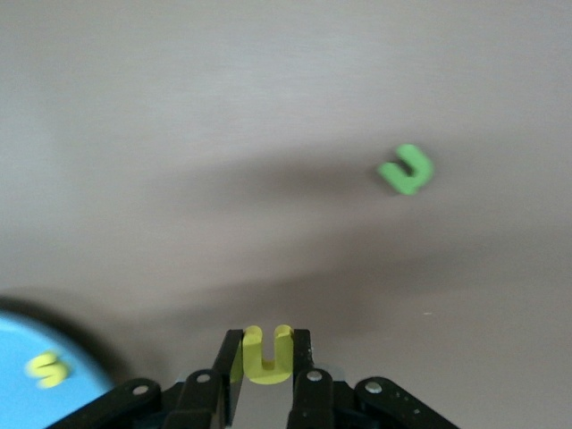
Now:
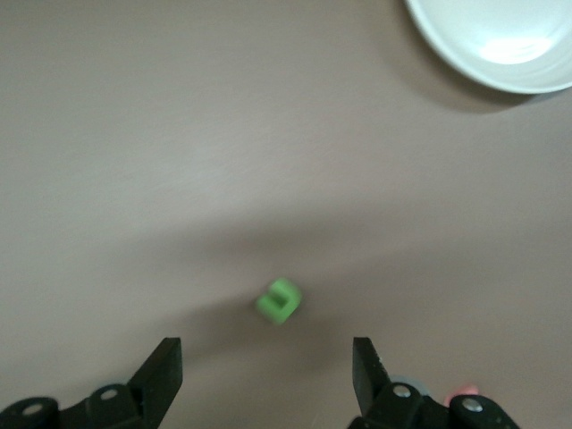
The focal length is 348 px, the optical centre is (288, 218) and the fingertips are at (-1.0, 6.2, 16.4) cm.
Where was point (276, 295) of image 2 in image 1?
[402, 162]
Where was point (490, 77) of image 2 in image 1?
out of view
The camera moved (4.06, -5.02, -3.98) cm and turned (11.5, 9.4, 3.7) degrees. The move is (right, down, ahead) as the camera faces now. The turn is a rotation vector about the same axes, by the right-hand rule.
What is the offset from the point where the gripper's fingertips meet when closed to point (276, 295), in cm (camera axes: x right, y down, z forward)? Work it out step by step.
Same point in image 1: (402, 162)
Lens distortion: small
Without the rotation = (402, 162) rotated by (-11.5, -9.4, -3.7) degrees = (339, 228)
Shift in y = 228 - 295 = -67 px
Pixels from centre = 228 - 218 = 10 px
Depth = (focal length * move down - pixels from centre * move ahead) / shift = (348 * (-5.02) - 10 * (-3.98)) / (-67) = (-1746.96 - (-39.8)) / (-67) = -1707.16 / (-67) = 25.5 cm
Right of the camera = (x - centre x) * depth / focal length = (276 - 288) * 25.5 / 348 = -0.9 cm
Down from the camera = (y - centre y) * depth / focal length = (295 - 218) * 25.5 / 348 = 5.6 cm
From the fingertips = (right, down, depth) - fingertips = (-0.9, 5.6, 25.5) - (-1.0, 6.2, 16.4) = (0.1, -0.6, 9.1) cm
Between the fingers? no
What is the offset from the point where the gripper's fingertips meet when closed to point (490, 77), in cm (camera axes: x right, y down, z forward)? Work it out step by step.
Same point in image 1: out of view, so can't triangulate
Depth by eye ~ 25.4 cm
Right of the camera ~ 14.9 cm
Down from the camera ~ -10.4 cm
From the fingertips = (right, down, depth) - fingertips = (14.9, -10.4, 25.4) - (-1.0, 6.2, 16.4) = (15.9, -16.6, 9.0) cm
Between the fingers? no
